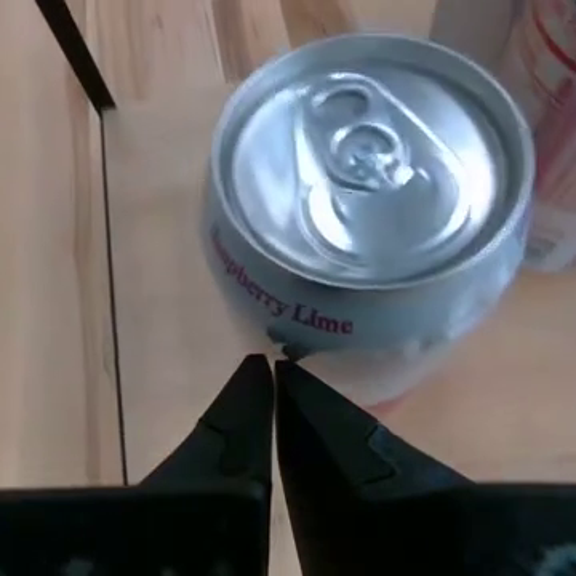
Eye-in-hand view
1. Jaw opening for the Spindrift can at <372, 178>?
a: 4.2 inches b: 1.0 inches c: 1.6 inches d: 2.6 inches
d
